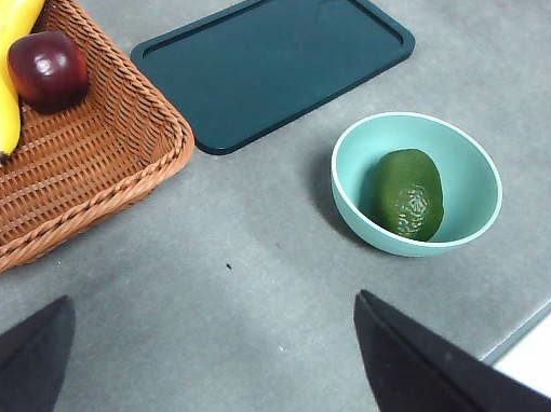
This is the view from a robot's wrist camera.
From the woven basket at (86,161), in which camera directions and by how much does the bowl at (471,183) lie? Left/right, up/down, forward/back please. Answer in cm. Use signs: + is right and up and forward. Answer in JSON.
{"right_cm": 30.5, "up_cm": -2.0, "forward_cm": -4.0}

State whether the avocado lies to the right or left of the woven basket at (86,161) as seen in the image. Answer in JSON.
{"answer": "right"}

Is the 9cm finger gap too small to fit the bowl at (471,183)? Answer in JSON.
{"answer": true}

